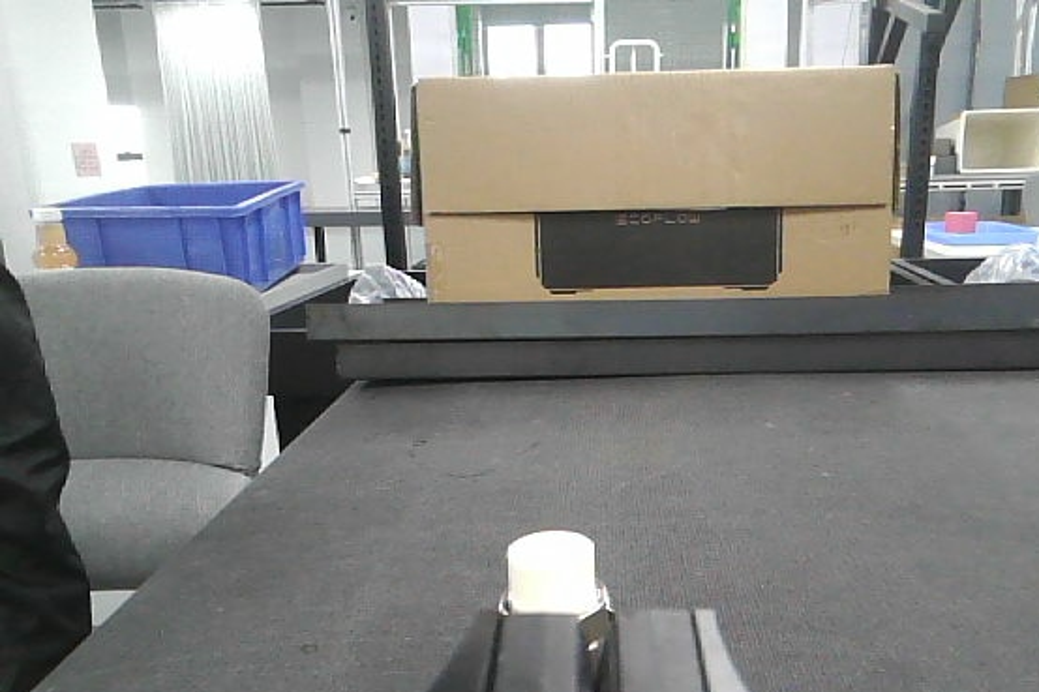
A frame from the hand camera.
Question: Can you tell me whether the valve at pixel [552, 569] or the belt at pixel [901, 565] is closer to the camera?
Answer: That would be the valve.

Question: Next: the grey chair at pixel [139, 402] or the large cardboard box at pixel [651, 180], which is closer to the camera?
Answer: The large cardboard box is closer.

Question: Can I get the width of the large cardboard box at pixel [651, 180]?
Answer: I'd put it at 21.2 cm.

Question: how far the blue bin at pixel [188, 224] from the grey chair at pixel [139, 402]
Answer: approx 37.2 cm

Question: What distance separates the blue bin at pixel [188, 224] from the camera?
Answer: Close to 136.4 cm.

